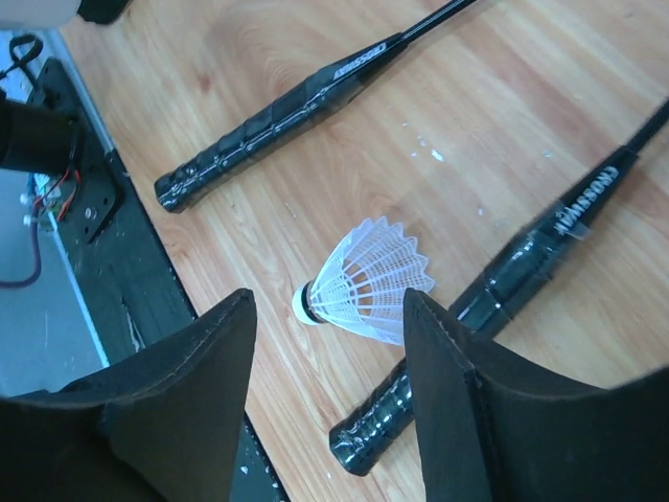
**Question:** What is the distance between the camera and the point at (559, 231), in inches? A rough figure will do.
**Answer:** The depth is 7 in.

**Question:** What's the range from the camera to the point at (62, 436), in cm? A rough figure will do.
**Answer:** I'd say 5 cm.

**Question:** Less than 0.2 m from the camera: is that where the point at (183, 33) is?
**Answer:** No

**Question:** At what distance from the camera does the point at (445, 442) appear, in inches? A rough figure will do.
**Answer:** Somewhere near 4 in.

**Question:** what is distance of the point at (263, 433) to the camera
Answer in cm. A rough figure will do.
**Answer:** Approximately 31 cm.

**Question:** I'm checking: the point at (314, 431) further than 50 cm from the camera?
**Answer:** No

